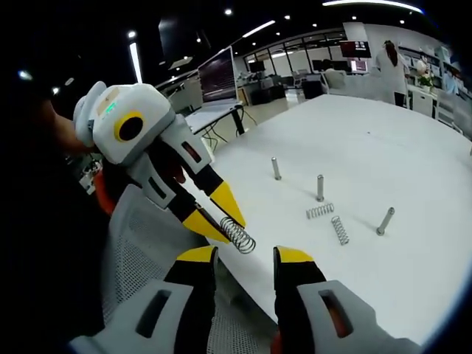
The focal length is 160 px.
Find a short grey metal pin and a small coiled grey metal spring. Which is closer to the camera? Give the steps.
Short grey metal pin: at (274, 160), depth ≈ 34.1 cm
Small coiled grey metal spring: at (237, 234), depth ≈ 13.8 cm
Comparison: 13.8 < 34.1
Closer to the camera: small coiled grey metal spring
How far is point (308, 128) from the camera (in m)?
0.546
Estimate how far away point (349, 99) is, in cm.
74.9
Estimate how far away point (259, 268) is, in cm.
21.7
